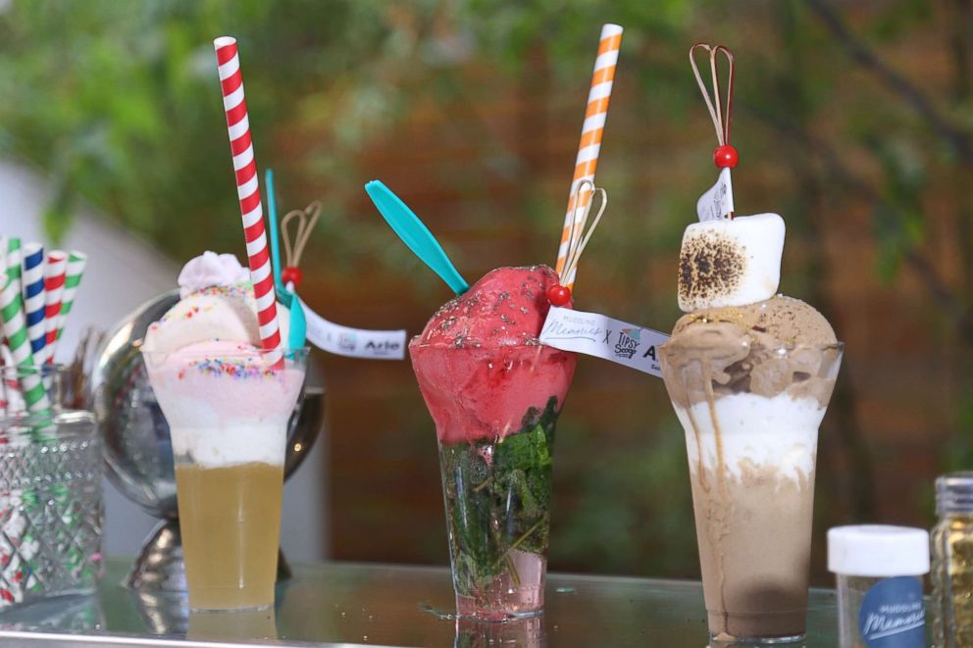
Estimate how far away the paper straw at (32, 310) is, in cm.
166.3
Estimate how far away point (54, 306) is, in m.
1.688
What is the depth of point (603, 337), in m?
1.540
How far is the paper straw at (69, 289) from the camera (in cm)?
170.0
